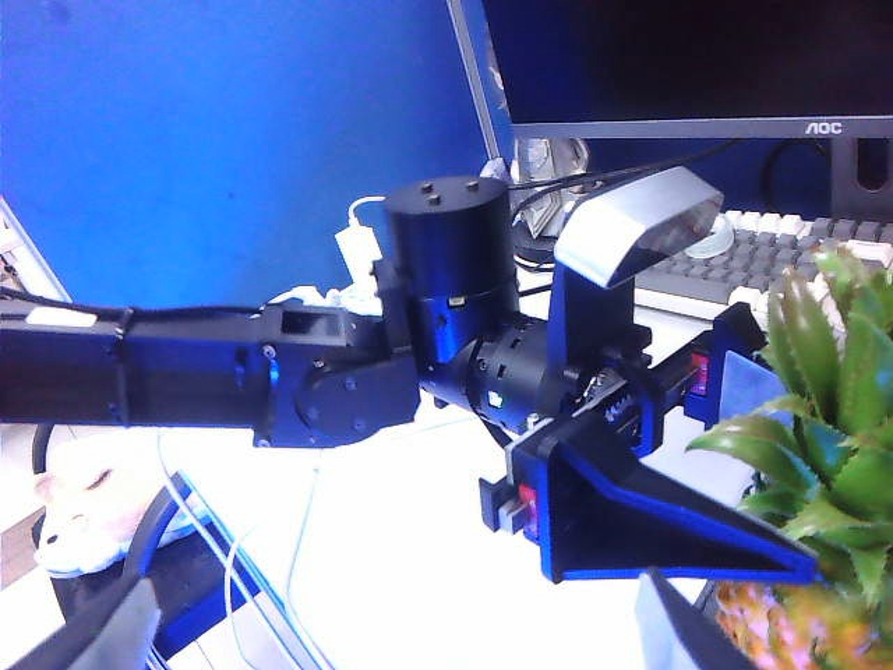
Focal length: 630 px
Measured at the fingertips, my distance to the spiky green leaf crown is 7.0 in.
